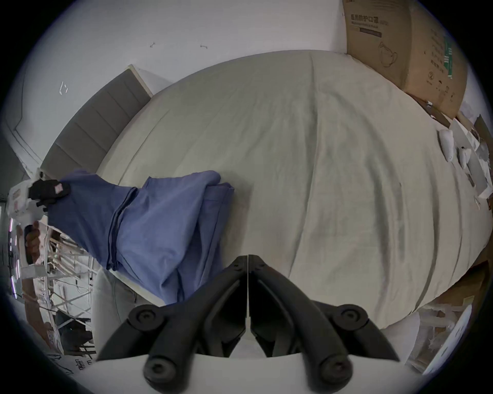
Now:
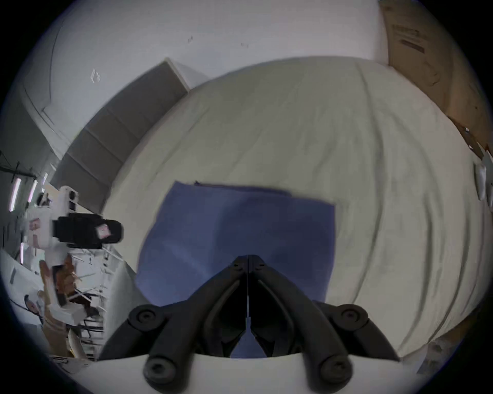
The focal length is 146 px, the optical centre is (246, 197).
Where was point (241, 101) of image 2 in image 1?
[194, 102]
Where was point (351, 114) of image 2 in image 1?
[290, 97]
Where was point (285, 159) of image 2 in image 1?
[223, 145]
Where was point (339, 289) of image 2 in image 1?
[276, 253]
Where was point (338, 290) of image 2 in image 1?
[275, 254]
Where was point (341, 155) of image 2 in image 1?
[273, 134]
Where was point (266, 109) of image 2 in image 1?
[213, 106]
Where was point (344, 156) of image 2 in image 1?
[276, 134]
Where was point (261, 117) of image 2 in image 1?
[208, 113]
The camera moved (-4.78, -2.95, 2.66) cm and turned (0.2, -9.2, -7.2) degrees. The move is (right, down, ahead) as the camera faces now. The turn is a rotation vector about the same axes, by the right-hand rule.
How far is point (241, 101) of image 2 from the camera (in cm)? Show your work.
Match in image 1: (194, 102)
Lens distortion: too large to triangulate
Depth ≈ 36.3 cm
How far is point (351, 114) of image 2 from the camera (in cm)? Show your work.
Match in image 1: (290, 97)
Lens distortion: too large to triangulate
Depth ≈ 20.4 cm
